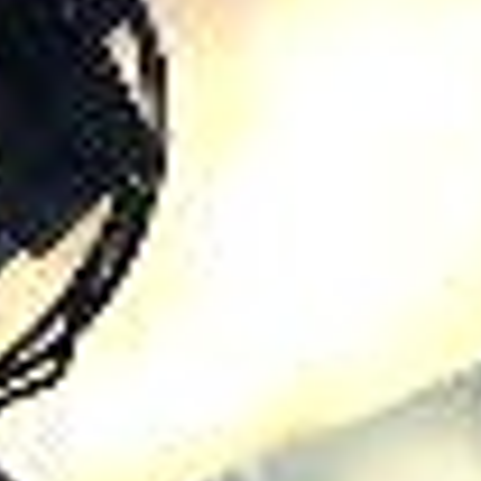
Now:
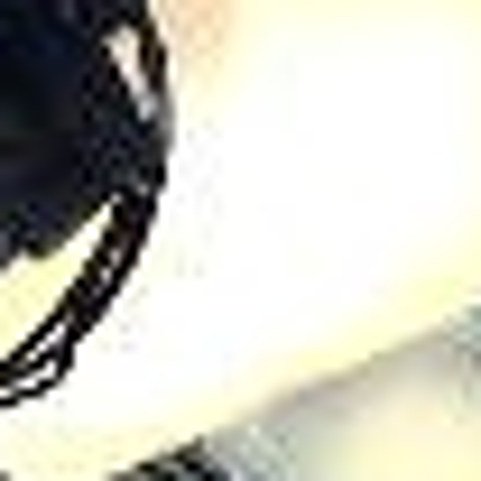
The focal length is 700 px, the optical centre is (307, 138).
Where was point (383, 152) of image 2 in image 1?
[401, 185]
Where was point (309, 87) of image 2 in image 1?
[315, 112]
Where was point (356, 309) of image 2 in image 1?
[363, 354]
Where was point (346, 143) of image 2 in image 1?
[358, 175]
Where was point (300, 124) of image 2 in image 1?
[304, 154]
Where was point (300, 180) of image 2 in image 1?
[303, 216]
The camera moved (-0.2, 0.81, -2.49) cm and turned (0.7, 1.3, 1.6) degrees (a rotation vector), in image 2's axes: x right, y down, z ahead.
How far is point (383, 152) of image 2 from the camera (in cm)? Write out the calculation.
Match in image 1: (401, 185)
Lens distortion: small
Without the rotation = (401, 185) rotated by (-0.7, -1.3, -1.6) degrees = (386, 191)
Shift in y = 191 - 152 = 39 px
Pixels from centre = 191 - 138 = 53 px
Depth = (focal length * move down - pixels from centre * move ahead) / shift = (700 * 0.81 - 53 * (-2.49)) / 39 = (567 - (-131.97)) / 39 = 698.97 / 39 = 17.9 cm
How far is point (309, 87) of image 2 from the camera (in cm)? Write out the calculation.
Match in image 1: (315, 112)
Lens distortion: small
Without the rotation = (315, 112) rotated by (-0.7, -1.3, -1.6) degrees = (299, 121)
Shift in y = 121 - 87 = 34 px
Pixels from centre = 121 - 138 = -17 px
Depth = (focal length * move down - pixels from centre * move ahead) / shift = (700 * 0.81 - (-17) * (-2.49)) / 34 = (567 - 42.33) / 34 = 524.67 / 34 = 15.4 cm
